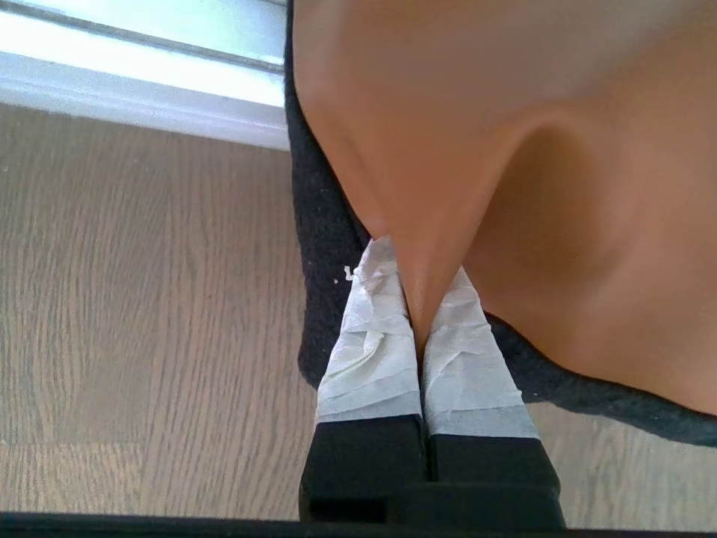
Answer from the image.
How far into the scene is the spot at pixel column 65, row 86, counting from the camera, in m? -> 0.283 m
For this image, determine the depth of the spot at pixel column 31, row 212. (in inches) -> 12.9 in
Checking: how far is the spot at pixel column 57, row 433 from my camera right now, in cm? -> 33.4 cm
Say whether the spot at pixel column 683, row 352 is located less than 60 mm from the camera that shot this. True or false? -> false
